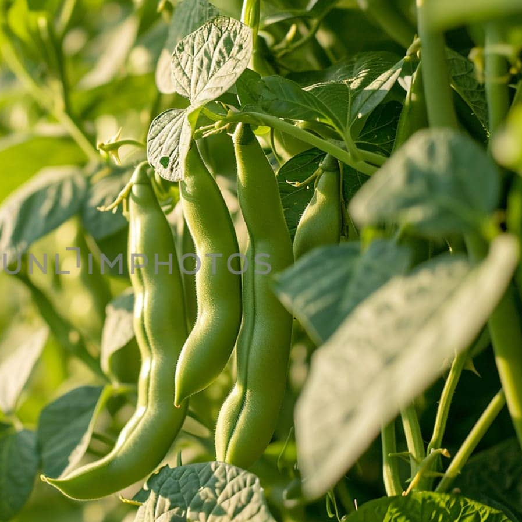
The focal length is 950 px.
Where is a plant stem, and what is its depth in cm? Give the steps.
Location: (302, 138)
Endpoints: (232, 113), (375, 167)
Size in the image = √((375 - 232)² + (167 - 113)²) = 153 px
Physical size ≈ 5.4 cm
Depth = focal length × physical size / size in the image = 950 × 5.4 / 153 = 33.5 cm
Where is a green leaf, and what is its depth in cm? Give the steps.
Location: (391, 357)
Endpoints: (300, 468), (503, 235)
Size in the image = √((503 - 300)² + (468 - 235)²) = 309 px
Physical size ≈ 7.9 cm
Depth = focal length × physical size / size in the image = 950 × 7.9 / 309 = 24.3 cm
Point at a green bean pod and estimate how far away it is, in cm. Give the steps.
Location: (260, 313)
Endpoints: (246, 467), (249, 127)
Size in the image = √((249 - 246)² + (467 - 127)²) = 340 px
Physical size ≈ 12.7 cm
Depth = focal length × physical size / size in the image = 950 × 12.7 / 340 = 35.5 cm
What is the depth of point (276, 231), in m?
0.355
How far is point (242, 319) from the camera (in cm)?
37.1
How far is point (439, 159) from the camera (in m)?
0.259
